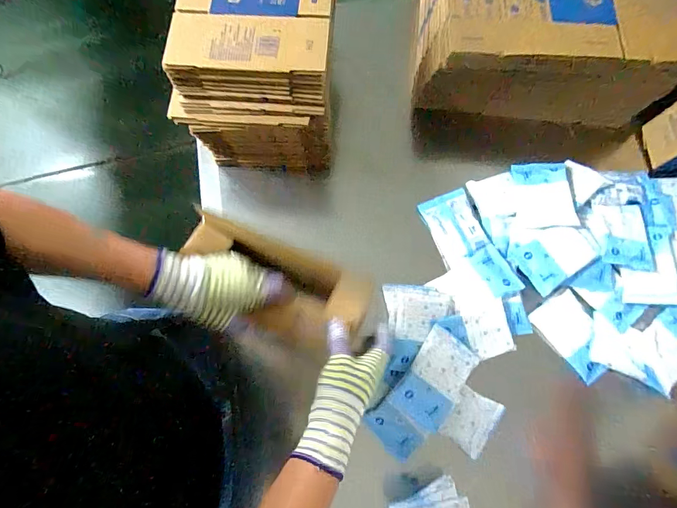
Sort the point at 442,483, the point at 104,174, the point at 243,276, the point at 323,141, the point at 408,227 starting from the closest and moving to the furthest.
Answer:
the point at 243,276 → the point at 442,483 → the point at 323,141 → the point at 408,227 → the point at 104,174

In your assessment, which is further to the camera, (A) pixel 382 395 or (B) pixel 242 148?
(B) pixel 242 148

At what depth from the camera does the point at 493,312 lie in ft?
1.970

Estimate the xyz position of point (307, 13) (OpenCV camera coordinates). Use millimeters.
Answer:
(-45, -354, 549)

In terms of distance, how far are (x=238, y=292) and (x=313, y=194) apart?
26.43 inches

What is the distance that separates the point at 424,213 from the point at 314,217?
45.3 centimetres

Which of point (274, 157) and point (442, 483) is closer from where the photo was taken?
point (442, 483)

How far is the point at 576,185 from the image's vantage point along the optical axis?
68.7 centimetres

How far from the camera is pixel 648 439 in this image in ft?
2.512

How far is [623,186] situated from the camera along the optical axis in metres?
0.684

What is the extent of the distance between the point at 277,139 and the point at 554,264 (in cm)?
51.1

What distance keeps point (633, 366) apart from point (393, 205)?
2.079 ft

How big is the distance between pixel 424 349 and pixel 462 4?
0.617 metres

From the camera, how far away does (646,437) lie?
2.524ft

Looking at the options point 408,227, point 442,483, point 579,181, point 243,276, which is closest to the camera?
point 243,276

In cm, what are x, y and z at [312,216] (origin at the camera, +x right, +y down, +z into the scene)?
(-7.5, -10.7, 107.3)

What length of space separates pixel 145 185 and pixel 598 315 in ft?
7.006

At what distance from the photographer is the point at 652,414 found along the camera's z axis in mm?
780

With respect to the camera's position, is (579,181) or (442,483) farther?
(579,181)

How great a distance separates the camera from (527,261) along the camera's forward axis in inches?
24.70

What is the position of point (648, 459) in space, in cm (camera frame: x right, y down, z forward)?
(62.0, 41.1, 74.7)

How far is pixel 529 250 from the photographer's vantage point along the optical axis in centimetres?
63.1

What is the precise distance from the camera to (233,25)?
545 mm
